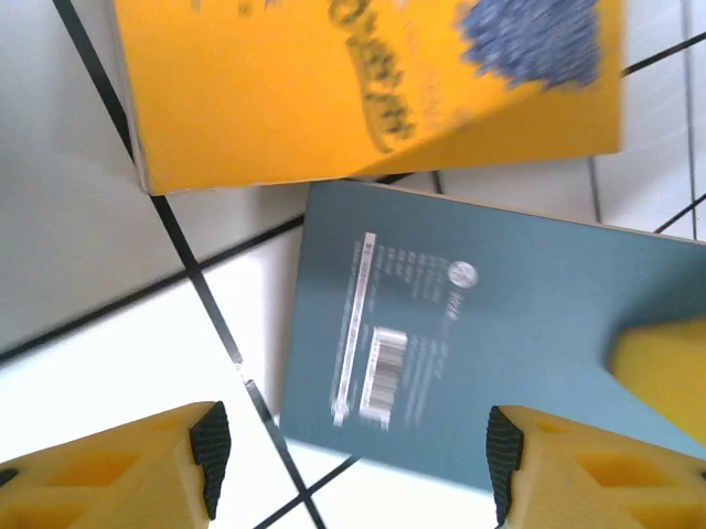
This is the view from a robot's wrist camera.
forward TCP travel left to the thin teal book at [474, 331]:
1.5 inches.
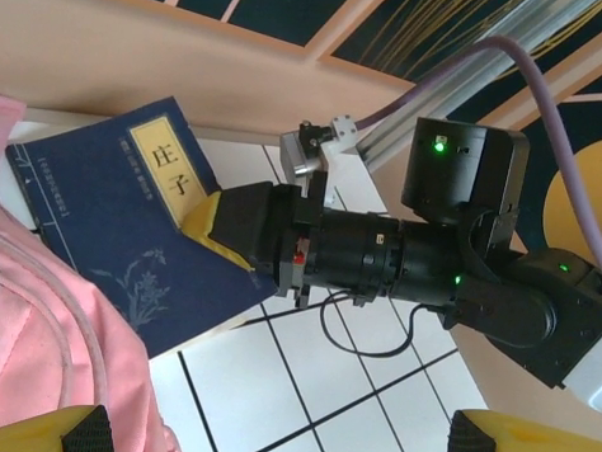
forward TCP travel left to the blue book:
10.9 inches.
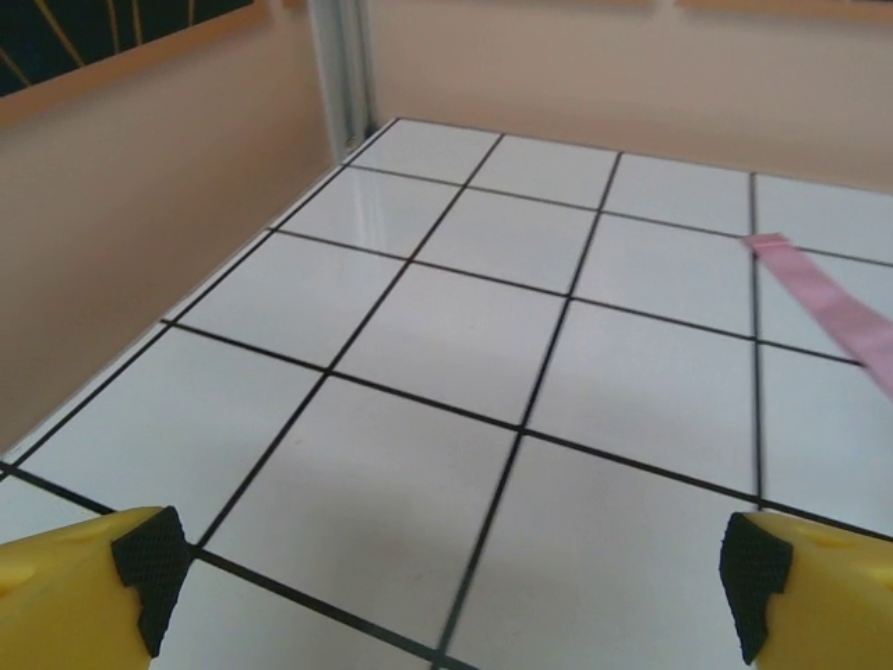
forward TCP travel left to the pink strap at [830, 309]:
8.4 inches.
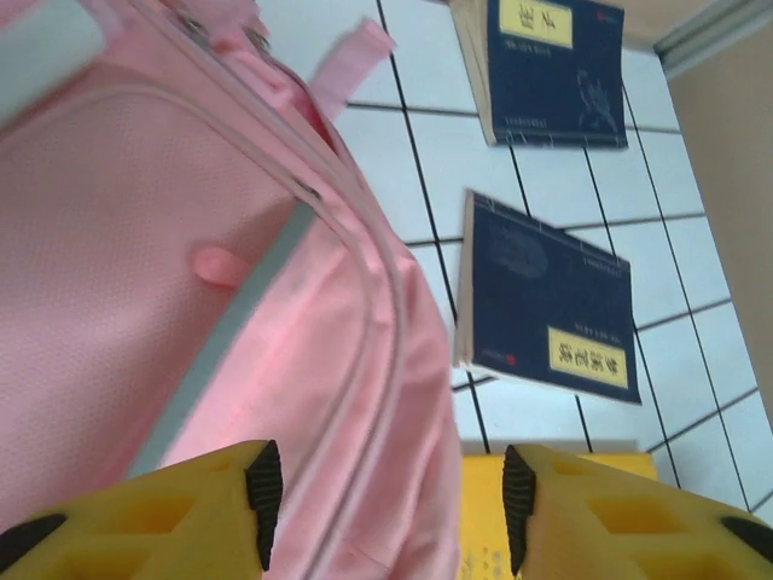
forward TCP travel left to the bag at [145, 266]:
3.5 inches.
